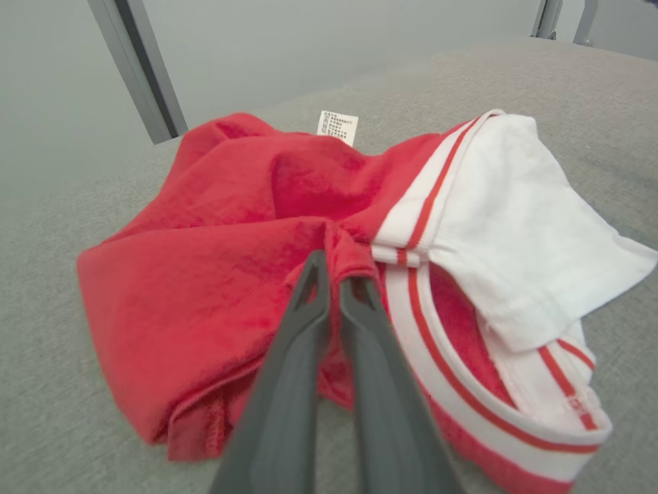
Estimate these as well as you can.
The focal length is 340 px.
In this picture, how far from the camera is point [231, 257]? Roughly is fine.
12cm
In this picture, how far from the camera is point [497, 128]? Roughly is fine.
18cm
In this picture, how far from the camera is point [592, 24]? Roughly is fine.
79cm
In this picture, how far from the camera is point [79, 78]? Roughly is fine.
47cm
In this picture, how far from the camera is point [374, 200]? Roughly is fine.
15cm
In this picture, how far from the camera is point [344, 204]? Roughly is fine.
15cm
Along the viewing direction, how far away is point [177, 422]? Roughly is fine.
11cm
How far is point [231, 257] from point [344, 204]? Roughly is fine.
6cm
